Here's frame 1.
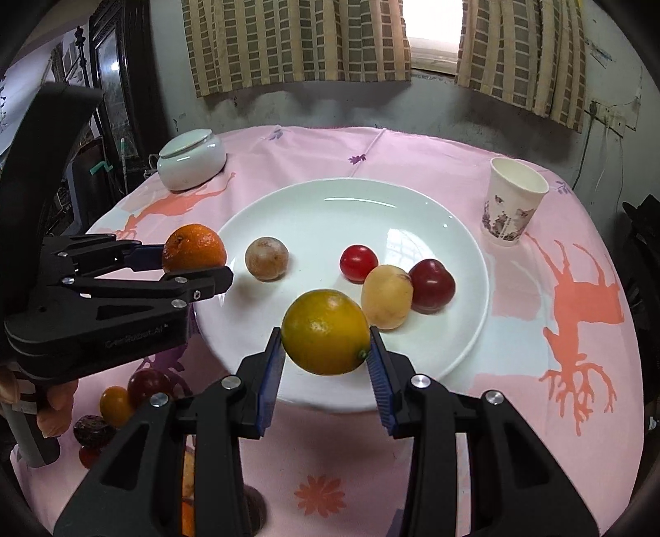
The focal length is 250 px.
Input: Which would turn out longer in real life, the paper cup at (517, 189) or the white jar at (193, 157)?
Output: the white jar
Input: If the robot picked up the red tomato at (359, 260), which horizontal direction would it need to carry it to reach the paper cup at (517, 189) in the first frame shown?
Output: right
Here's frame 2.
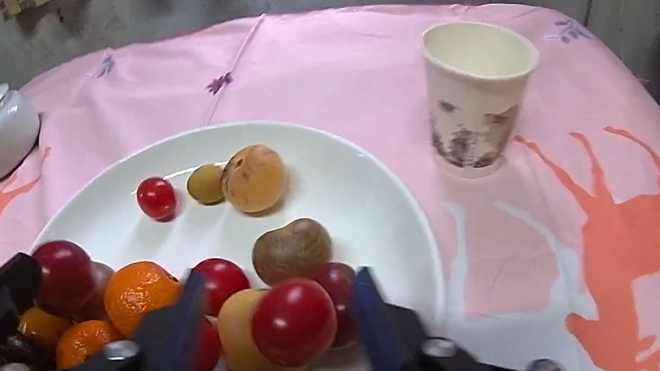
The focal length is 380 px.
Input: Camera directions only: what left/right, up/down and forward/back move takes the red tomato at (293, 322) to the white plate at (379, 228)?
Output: 4.9 cm to the right, then 2.4 cm up, then 7.4 cm forward
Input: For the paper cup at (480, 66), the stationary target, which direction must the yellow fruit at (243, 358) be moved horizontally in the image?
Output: right
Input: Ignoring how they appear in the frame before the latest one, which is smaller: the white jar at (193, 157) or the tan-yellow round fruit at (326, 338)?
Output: the tan-yellow round fruit
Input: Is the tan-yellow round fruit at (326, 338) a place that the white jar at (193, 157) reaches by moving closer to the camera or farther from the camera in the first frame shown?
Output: closer
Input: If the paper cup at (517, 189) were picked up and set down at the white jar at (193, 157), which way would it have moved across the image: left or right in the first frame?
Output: left
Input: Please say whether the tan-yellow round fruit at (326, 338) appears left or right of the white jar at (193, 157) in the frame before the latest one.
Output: right
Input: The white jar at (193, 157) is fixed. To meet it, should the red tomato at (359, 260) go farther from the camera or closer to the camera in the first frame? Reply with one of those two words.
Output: farther
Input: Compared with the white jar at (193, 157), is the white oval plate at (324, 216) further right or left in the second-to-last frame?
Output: right
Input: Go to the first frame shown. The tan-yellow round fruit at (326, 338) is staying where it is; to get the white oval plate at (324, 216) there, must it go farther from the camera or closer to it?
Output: closer
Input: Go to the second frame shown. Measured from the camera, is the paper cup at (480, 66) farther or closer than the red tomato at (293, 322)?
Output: farther
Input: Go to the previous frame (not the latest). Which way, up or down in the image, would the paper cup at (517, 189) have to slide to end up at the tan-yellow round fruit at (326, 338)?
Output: down
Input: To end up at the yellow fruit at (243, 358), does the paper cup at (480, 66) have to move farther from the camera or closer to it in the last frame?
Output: closer
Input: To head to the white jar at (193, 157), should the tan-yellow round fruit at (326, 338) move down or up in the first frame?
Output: up
